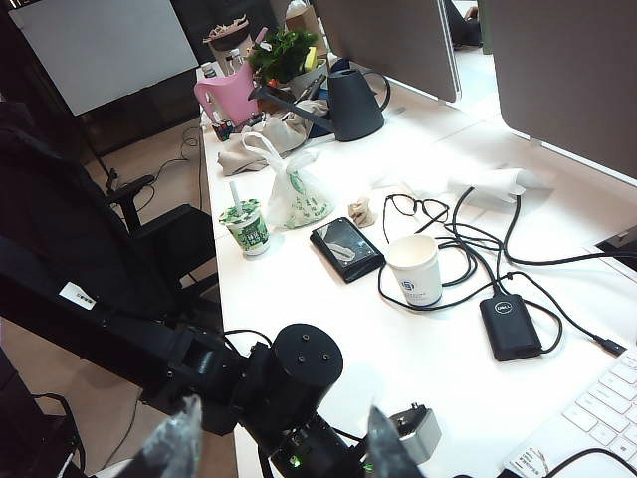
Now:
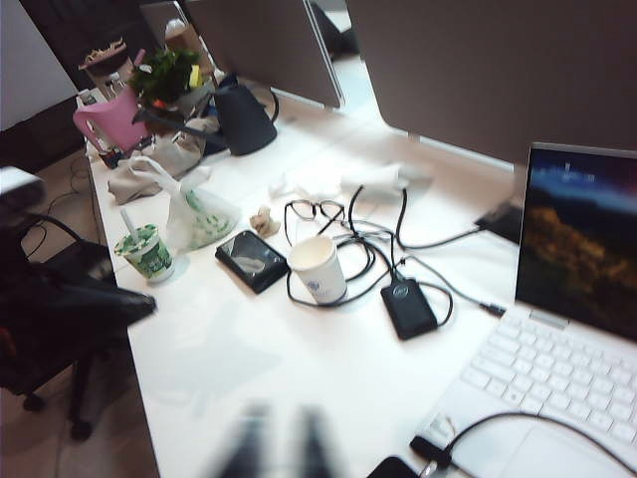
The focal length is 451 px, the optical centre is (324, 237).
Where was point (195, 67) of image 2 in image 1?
[312, 48]
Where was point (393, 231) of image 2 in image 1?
[501, 241]
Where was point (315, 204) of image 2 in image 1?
[416, 201]
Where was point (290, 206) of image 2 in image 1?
[390, 199]
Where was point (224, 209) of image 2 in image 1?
[324, 193]
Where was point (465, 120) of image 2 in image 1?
[602, 130]
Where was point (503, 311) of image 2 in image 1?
[621, 350]
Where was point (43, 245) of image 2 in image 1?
[150, 203]
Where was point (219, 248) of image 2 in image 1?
[314, 231]
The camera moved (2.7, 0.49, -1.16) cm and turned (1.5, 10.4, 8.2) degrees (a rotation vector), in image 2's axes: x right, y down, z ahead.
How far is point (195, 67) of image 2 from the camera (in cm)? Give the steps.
Same point in image 1: (312, 48)
Lens distortion: small
Without the rotation = (312, 48) rotated by (-1.5, -10.4, -8.2) degrees = (203, 66)
Parallax in x = 203 - 195 = 8 px, too small to triangulate
Estimated depth: about 158.1 cm
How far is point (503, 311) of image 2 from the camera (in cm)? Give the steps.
Same point in image 1: (621, 350)
Lens distortion: small
Without the rotation = (621, 350) rotated by (-1.5, -10.4, -8.2) degrees = (529, 317)
Parallax in x = 529 - 503 = 26 px
Pixels from centre = 529 - 324 = 205 px
Depth = (focal length * move right - pixels from centre * move ahead) / parallax = (451 * 2.7 - 205 * (-1.16)) / 26 = (1217.7 - (-237.8)) / 26 = 1455.5 / 26 = 56.0 cm
